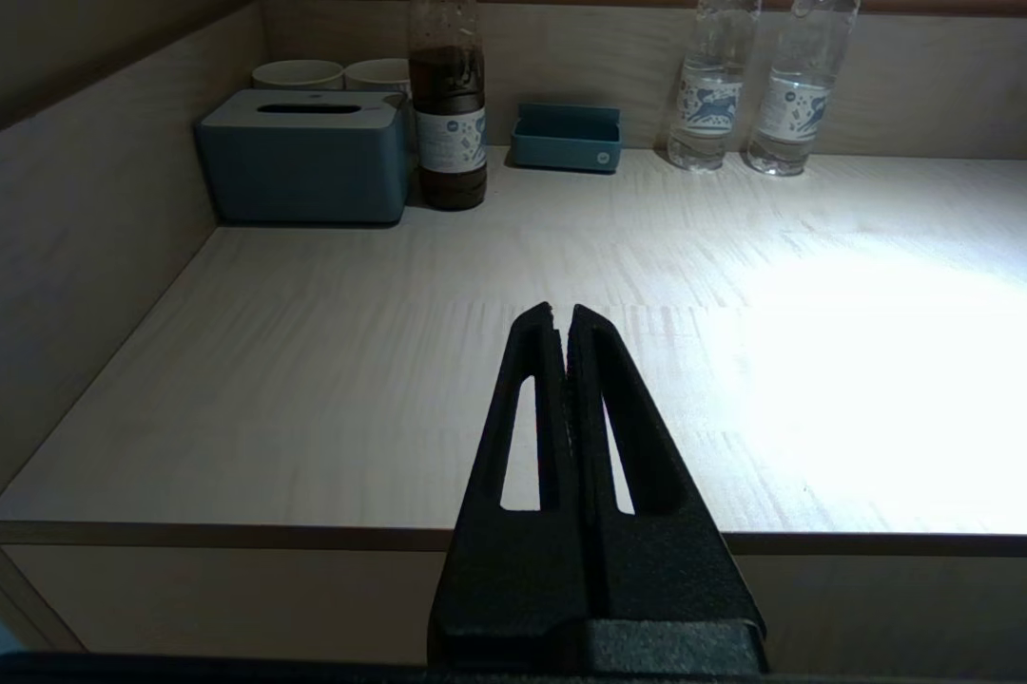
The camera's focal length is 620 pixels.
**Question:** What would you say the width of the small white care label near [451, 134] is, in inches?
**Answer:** To fit around the small white care label near [451, 134], the fingers should spread 2.3 inches.

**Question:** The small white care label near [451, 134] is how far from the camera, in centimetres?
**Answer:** The small white care label near [451, 134] is at a depth of 54.0 centimetres.

